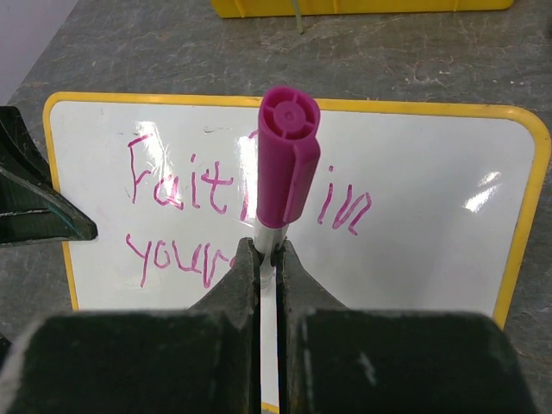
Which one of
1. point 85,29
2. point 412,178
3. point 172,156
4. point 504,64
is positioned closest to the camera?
point 412,178

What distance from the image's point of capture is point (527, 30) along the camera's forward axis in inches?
12.35

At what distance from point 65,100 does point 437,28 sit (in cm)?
35.1

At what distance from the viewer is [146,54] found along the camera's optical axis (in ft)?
1.596

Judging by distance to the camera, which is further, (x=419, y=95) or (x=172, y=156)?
(x=419, y=95)

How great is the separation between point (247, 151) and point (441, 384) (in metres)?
0.172

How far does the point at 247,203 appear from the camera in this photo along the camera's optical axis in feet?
0.662

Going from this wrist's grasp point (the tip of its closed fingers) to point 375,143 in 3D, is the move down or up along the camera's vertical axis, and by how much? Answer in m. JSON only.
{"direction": "up", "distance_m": 0.050}

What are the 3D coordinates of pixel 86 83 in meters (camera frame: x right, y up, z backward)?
(-0.286, 0.189, -0.508)

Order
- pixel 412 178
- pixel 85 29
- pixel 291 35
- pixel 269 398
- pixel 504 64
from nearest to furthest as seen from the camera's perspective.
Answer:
pixel 412 178 → pixel 269 398 → pixel 504 64 → pixel 291 35 → pixel 85 29

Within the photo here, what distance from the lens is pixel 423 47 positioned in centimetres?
34.3

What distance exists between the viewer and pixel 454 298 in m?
0.169

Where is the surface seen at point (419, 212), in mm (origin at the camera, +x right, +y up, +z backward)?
(72, -2, -166)

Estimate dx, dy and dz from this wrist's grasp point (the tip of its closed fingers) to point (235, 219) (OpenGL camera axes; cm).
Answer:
(-2.2, 1.1, -5.8)

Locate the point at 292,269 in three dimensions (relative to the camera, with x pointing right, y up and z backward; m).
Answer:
(0.006, -0.021, -0.114)

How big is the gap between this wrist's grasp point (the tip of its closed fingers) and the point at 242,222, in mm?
60

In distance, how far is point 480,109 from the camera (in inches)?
5.77

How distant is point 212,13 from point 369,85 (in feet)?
0.887

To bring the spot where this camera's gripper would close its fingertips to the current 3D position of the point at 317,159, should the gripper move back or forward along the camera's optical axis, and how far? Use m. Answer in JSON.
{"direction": "back", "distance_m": 0.079}

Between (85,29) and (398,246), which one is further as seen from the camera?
(85,29)

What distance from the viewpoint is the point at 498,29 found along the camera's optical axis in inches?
12.74

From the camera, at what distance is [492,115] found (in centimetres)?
14.5

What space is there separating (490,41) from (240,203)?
301 mm

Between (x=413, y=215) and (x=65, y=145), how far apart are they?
231mm

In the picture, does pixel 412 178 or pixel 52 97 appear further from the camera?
pixel 52 97

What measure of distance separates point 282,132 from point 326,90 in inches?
12.64

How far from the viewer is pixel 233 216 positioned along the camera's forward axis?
20.7cm
